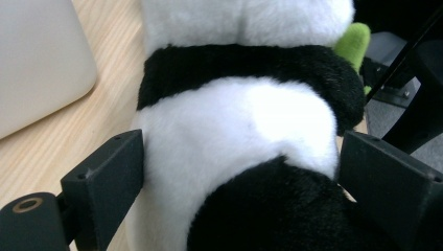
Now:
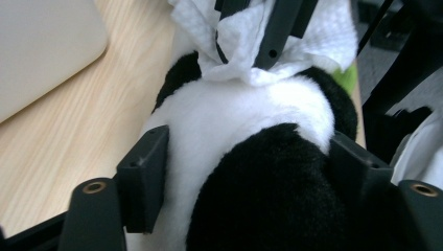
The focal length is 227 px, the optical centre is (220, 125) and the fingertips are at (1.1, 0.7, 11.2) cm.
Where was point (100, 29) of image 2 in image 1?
[91, 66]
